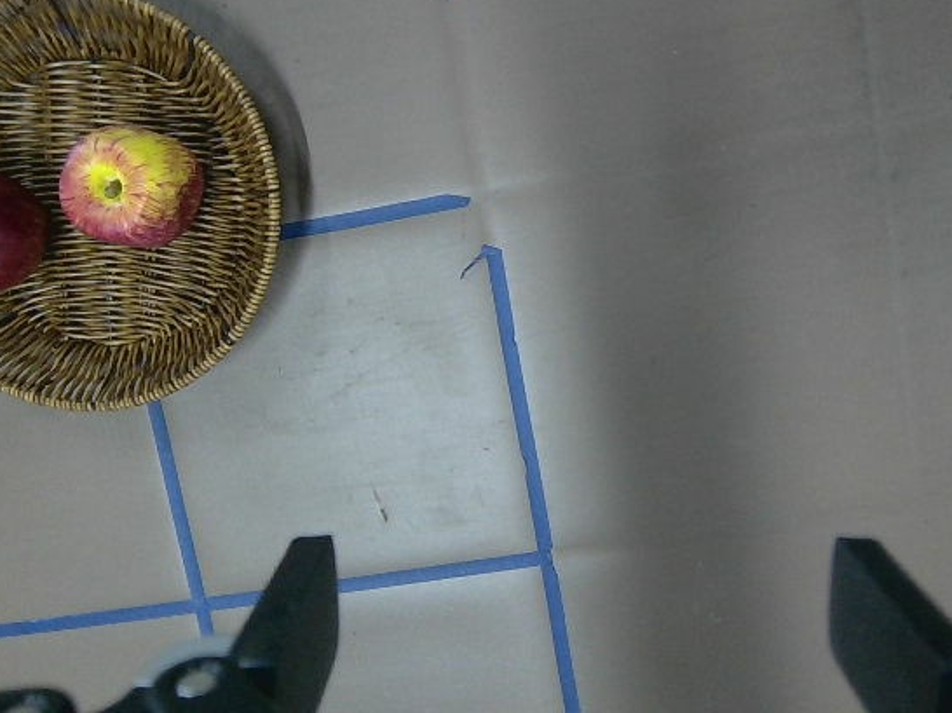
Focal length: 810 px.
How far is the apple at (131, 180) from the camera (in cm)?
45.7
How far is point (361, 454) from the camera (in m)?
0.526
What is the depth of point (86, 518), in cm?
54.3
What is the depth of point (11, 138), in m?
0.509
